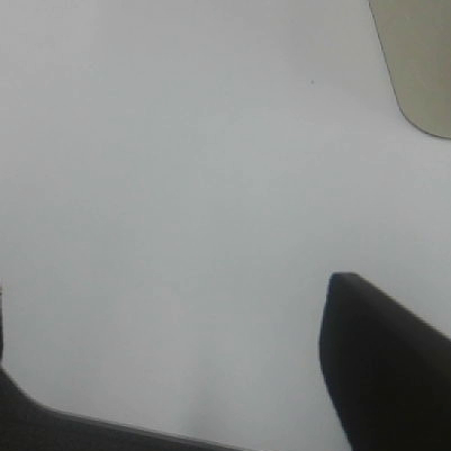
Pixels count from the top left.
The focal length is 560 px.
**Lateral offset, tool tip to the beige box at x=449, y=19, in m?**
right 0.198 meters

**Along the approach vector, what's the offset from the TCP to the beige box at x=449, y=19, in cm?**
28.5 centimeters

